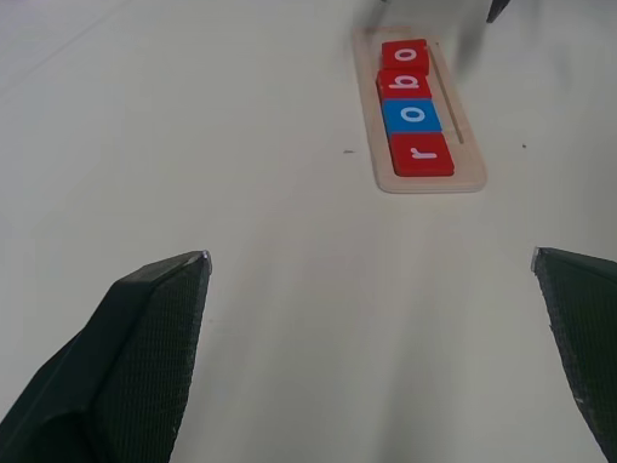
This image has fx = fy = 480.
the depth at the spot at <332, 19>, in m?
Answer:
Approximately 0.385 metres
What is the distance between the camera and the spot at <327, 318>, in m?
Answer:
Approximately 0.214 metres
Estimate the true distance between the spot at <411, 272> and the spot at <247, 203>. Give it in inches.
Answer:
Approximately 3.7 inches
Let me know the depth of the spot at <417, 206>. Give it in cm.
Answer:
Approximately 25.4 centimetres
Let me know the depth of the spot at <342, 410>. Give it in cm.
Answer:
Approximately 18.8 centimetres
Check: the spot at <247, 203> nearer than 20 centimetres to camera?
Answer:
No
